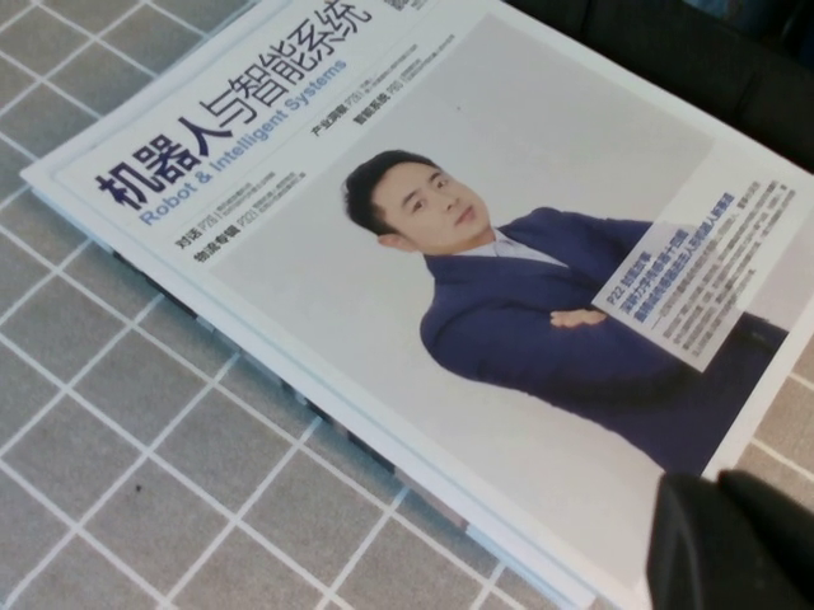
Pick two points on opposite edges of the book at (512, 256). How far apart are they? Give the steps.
Real span ≈ 30.5 cm
Opposite edges: (223, 31), (748, 439)
Span in the image = sqrt((748 - 223)^2 + (439 - 31)^2) = 665 px
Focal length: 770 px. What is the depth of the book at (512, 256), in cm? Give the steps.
Depth = focal length * real span / span in the image = 770 * 30.5 / 665 = 35.3 cm
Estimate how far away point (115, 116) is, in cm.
35.8
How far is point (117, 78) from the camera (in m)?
0.427
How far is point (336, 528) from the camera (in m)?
0.308
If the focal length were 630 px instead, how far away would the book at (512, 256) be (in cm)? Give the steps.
Depth = focal length * real span / span in the image = 630 * 30.5 / 665 = 28.9 cm
